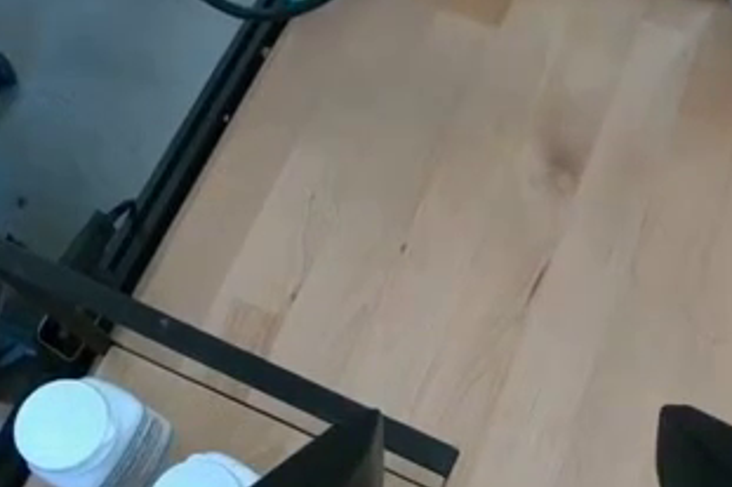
Which border of the image, left or right, is farther from the white cap seen at (62, 427)? Answer: Right.
Does the white cap seen at (62, 427) lie within pixel columns 0 to width / 2? Answer: Yes.
